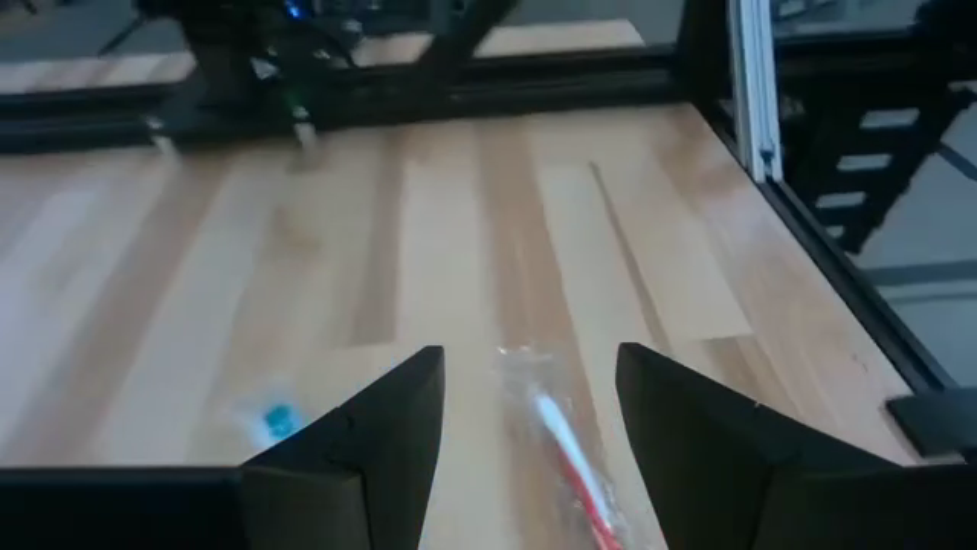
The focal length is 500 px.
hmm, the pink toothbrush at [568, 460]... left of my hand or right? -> right
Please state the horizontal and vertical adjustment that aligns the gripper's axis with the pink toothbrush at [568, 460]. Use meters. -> 0.021 right / 0.082 down
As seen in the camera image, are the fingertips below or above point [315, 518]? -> above
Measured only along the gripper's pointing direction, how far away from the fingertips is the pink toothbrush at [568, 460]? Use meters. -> 0.067
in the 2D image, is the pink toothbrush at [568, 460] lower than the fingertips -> yes
